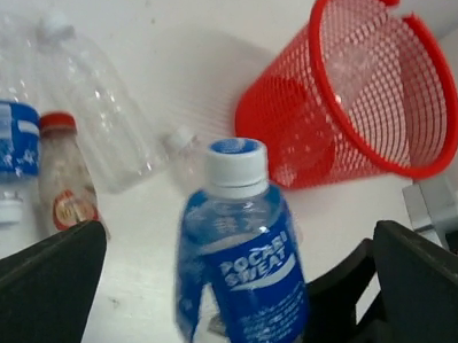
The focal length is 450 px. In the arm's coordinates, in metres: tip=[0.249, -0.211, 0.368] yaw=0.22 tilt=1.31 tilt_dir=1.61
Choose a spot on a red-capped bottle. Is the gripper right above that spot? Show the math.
Red-capped bottle: pixel (63, 176)
Where the gripper would land: (34, 312)
Offset right in the picture ≈ -0.001 m
Offset up in the picture ≈ 0.128 m
Picture right, in the arm's axes = (cos(yaw), sin(yaw)) = (cos(0.22), sin(0.22)) = (0.976, 0.218)
Picture up, in the arm's axes = (-sin(yaw), cos(yaw)) = (-0.218, 0.976)
Move = offset right * picture right + offset up * picture up = -0.001 * (0.976, 0.218) + 0.128 * (-0.218, 0.976) = (-0.029, 0.125) m
New position = tip + move = (0.249, -0.211) + (-0.029, 0.125) = (0.220, -0.086) m
Length of the move = sqrt((-0.029)^2 + 0.125^2) = 0.128 m
Lined up (within 0.02 m)? 0.128 >= 0.02, so no
